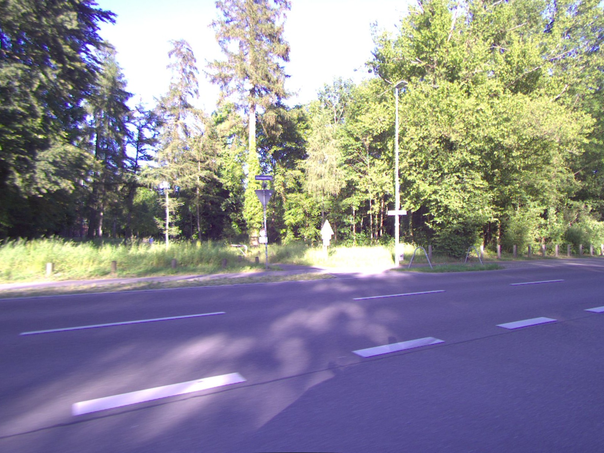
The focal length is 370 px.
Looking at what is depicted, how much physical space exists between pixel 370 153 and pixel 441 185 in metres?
12.6

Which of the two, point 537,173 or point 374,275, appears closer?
point 374,275

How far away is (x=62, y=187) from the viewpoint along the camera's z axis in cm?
1652

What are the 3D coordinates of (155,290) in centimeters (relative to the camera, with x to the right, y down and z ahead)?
(-344, 145, 869)

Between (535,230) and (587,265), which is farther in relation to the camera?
(535,230)

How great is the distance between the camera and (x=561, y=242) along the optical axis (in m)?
29.1

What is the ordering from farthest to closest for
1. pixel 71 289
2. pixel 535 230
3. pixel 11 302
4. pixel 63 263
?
1. pixel 535 230
2. pixel 63 263
3. pixel 71 289
4. pixel 11 302

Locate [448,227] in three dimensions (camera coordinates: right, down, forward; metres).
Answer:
(8.28, 0.05, 21.10)

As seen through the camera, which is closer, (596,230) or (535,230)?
(535,230)

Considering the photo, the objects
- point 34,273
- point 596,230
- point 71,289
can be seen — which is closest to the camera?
point 71,289

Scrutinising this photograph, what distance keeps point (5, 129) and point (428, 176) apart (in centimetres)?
1920

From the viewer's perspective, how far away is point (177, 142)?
58.0ft

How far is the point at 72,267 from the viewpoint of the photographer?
12.6 metres

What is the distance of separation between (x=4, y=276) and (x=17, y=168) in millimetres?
5729

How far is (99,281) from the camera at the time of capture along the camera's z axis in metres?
10.4

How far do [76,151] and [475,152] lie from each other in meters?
19.0

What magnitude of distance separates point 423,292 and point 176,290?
591cm

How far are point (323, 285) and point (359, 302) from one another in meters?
2.09

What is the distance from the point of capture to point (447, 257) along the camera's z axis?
20833 mm

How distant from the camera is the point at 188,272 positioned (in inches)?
530

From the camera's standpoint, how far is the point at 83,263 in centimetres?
1311

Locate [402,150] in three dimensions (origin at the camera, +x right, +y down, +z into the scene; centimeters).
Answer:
(541, -393, 2000)

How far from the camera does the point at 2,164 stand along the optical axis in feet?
48.6
